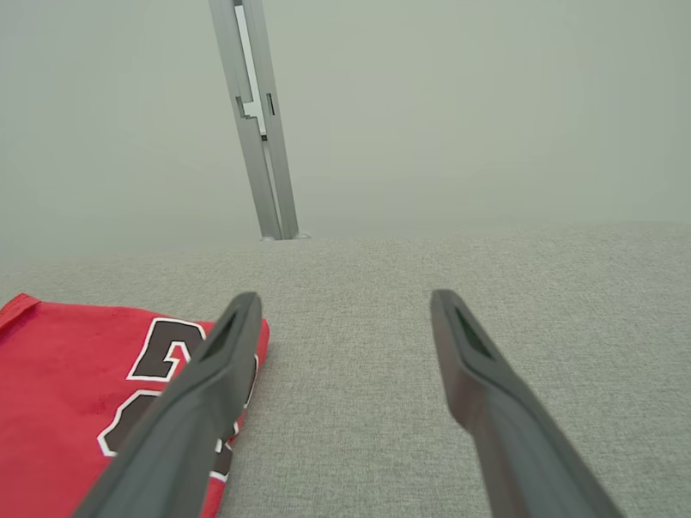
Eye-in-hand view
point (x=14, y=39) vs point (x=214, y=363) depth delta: 24.3 inches
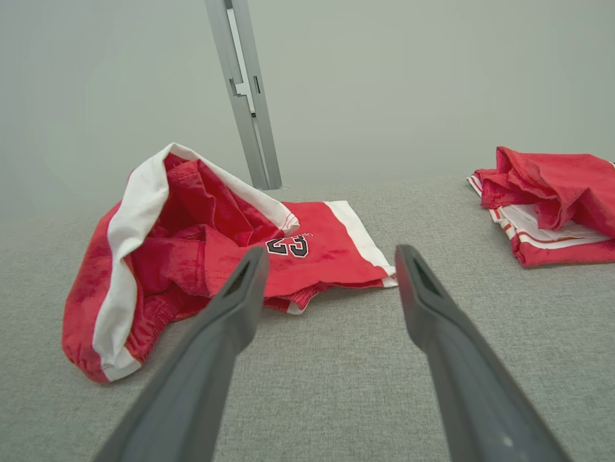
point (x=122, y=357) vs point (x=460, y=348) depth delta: 5.5 inches
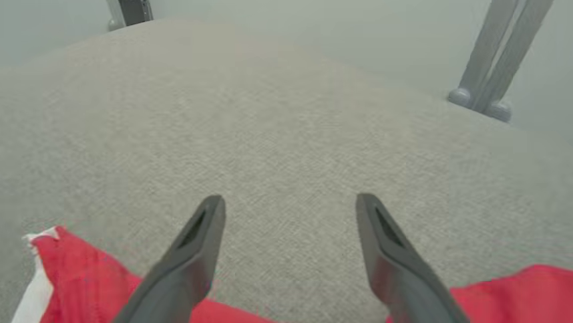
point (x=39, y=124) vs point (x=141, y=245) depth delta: 3.6 inches
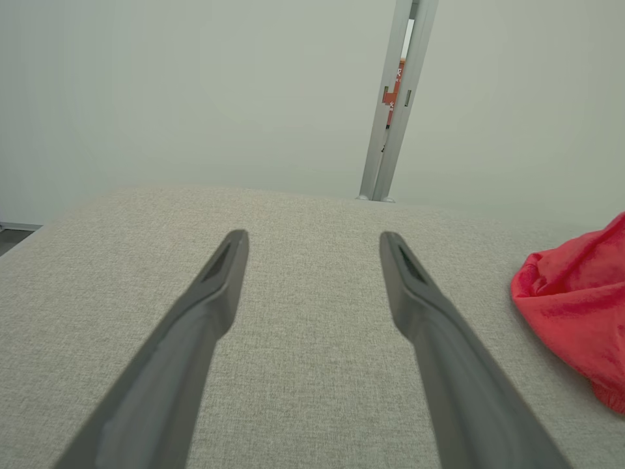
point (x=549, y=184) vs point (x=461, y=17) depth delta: 7.7 inches
